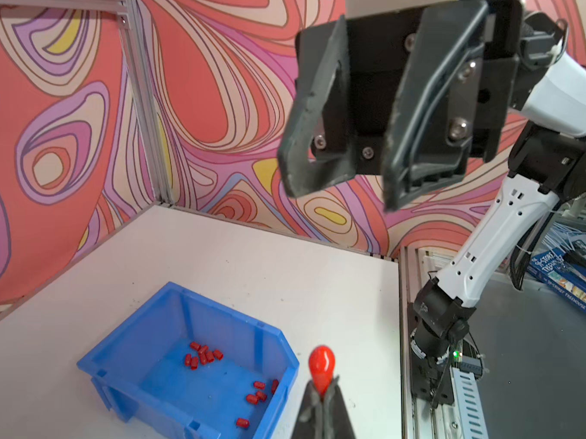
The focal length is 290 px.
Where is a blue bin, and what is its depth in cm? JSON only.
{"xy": [167, 320], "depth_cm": 47.5}
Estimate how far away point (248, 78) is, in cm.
67.5
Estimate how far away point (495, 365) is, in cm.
55.7
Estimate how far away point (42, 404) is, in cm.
41.9
